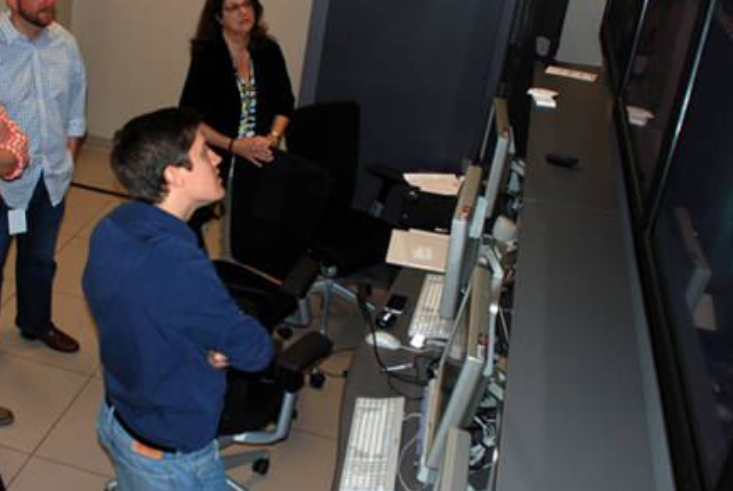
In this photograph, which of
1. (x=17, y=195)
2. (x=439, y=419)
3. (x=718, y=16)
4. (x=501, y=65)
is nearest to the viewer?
(x=718, y=16)

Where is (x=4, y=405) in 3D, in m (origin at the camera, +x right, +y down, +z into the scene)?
(-1.43, 0.64, 3.66)

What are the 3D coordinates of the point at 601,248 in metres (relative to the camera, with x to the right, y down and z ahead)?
(0.64, 0.01, 2.70)

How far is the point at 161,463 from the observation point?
2.27 metres

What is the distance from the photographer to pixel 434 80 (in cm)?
459

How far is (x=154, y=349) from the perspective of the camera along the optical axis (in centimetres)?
214

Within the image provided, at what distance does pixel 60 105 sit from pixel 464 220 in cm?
172

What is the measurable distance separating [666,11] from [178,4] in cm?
387

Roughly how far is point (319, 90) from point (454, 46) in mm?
676

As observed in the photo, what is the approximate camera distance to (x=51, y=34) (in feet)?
11.7

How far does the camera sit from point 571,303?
2.35 metres

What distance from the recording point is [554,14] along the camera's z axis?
447 cm

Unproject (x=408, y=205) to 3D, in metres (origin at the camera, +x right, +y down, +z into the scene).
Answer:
(0.19, -0.18, 4.35)

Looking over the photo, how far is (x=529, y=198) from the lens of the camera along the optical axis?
9.53 ft

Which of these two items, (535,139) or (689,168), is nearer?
(689,168)

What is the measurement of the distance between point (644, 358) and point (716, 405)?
30.3 inches

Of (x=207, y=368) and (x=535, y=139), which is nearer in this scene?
(x=207, y=368)

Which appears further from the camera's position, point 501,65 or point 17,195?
point 501,65

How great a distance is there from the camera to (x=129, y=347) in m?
2.14

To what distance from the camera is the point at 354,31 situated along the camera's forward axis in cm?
454

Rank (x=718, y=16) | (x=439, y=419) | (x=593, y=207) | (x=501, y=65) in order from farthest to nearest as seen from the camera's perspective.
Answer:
(x=501, y=65) > (x=593, y=207) > (x=439, y=419) > (x=718, y=16)

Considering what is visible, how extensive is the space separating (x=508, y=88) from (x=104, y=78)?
9.34ft

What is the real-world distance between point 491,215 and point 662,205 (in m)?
1.14
